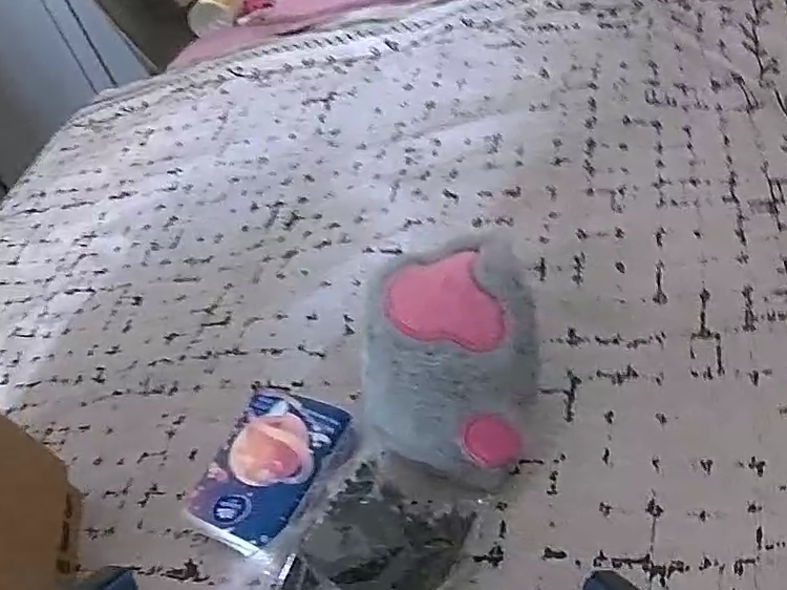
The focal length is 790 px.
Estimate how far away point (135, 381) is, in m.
0.447
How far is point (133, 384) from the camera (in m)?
0.447
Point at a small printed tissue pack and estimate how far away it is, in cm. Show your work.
Pixel: (284, 438)
Endpoints: (225, 542), (315, 400)
Span in pixels = √((315 − 225)² + (542 − 400)²) = 168 px
Physical span ≈ 7.4 cm
Distance from the camera = focal length × physical span ÷ span in pixels = 790 × 7.4 ÷ 168 = 34.8 cm
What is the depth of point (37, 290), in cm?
58.9
